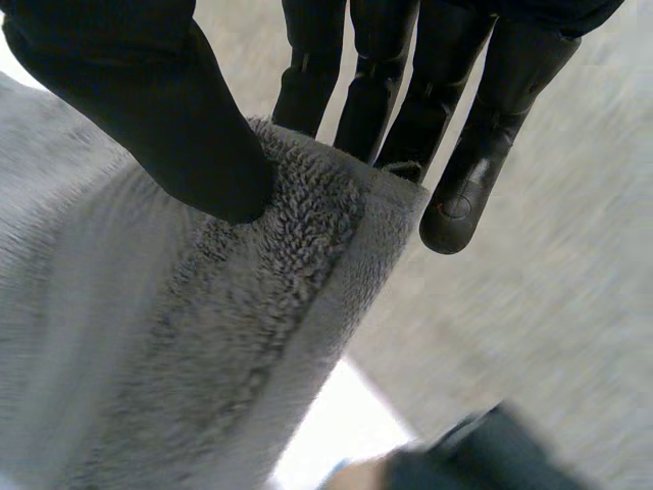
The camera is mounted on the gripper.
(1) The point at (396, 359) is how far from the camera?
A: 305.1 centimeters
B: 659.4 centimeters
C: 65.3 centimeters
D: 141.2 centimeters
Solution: C
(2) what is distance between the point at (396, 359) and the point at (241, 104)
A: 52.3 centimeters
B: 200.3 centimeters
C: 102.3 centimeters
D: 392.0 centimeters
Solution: A
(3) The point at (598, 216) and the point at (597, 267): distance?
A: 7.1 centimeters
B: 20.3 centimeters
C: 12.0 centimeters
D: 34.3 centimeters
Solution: A
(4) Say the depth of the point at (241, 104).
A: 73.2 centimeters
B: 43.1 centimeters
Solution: A
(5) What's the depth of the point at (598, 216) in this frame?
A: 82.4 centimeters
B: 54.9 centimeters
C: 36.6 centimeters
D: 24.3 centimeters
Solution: B
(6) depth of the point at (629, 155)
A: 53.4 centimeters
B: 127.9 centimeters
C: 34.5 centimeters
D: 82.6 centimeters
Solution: A
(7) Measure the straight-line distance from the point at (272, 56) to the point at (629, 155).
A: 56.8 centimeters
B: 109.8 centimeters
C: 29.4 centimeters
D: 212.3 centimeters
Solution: A
